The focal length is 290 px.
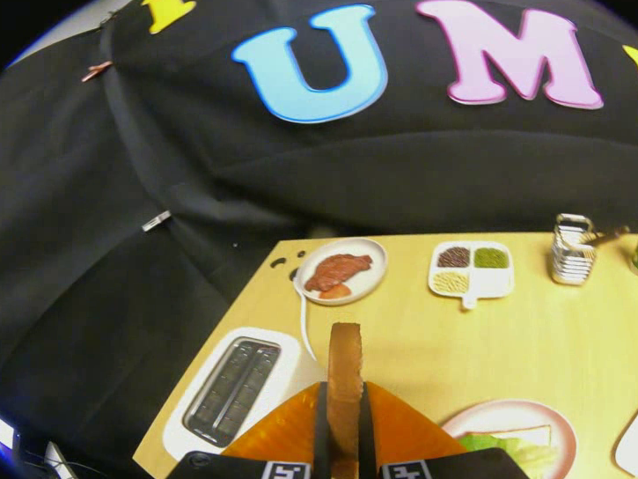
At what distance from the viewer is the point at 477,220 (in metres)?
0.604

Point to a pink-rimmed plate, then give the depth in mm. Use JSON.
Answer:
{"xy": [562, 434], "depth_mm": 156}

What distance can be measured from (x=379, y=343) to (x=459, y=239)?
13.13 inches

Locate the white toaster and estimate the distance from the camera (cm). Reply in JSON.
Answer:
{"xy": [234, 390], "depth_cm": 24.2}

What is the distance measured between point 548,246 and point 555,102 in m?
0.357

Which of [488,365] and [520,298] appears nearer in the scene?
[488,365]

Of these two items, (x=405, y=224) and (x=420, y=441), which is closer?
(x=420, y=441)

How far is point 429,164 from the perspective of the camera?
57.0 cm

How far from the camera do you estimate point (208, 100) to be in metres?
0.631

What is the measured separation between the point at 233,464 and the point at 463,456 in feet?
0.225

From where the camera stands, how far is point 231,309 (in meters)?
0.666

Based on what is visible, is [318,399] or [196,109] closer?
[318,399]

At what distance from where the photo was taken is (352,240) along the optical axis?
68.2 cm

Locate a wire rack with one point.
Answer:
(573, 249)

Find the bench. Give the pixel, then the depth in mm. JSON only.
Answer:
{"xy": [568, 342], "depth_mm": 279}

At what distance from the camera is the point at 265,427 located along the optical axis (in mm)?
86

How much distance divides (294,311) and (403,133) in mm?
480

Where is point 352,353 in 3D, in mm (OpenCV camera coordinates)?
(14, 56, 114)

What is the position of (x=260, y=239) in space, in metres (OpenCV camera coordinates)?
(-0.187, -0.005, 0.900)

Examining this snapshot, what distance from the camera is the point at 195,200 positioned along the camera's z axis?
0.831 metres

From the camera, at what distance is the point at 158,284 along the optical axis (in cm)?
78.8
